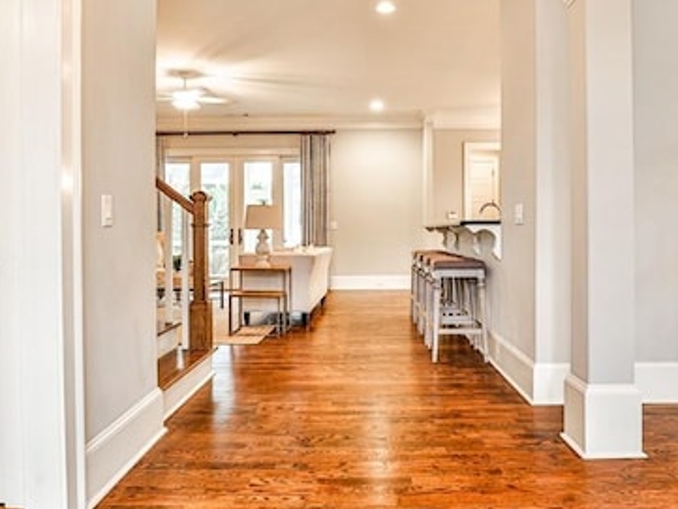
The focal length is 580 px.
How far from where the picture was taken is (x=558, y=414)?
3003 millimetres

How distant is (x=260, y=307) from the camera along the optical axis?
590 centimetres

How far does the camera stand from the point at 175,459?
8.37ft

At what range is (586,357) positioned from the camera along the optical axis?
250 cm

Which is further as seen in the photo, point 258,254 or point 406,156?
point 406,156

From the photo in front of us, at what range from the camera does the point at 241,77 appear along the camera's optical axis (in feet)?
22.3

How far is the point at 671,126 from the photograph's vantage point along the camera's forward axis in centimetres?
308

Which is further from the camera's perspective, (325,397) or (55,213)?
(325,397)

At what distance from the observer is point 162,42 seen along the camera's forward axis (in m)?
5.48

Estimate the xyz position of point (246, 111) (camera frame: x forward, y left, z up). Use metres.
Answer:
(8.61, 1.35, 2.13)

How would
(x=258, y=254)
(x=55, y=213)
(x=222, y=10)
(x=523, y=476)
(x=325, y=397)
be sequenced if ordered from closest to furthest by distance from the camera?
(x=55, y=213)
(x=523, y=476)
(x=325, y=397)
(x=222, y=10)
(x=258, y=254)

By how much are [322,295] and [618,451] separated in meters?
4.85

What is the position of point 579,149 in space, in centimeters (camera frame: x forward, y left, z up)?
(253, -108, 47)

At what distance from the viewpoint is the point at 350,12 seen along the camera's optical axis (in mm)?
4683

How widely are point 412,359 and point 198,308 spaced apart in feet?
5.25

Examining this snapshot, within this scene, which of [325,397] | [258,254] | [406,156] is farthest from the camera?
[406,156]

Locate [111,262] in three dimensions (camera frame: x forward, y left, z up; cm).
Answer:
(234, 89, -3)

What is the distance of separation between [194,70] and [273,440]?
15.9 feet

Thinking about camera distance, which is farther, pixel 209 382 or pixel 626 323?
pixel 209 382

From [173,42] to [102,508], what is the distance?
4519 mm

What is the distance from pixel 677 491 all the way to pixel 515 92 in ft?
8.05

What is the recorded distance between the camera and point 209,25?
504cm

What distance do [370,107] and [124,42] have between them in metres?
6.16
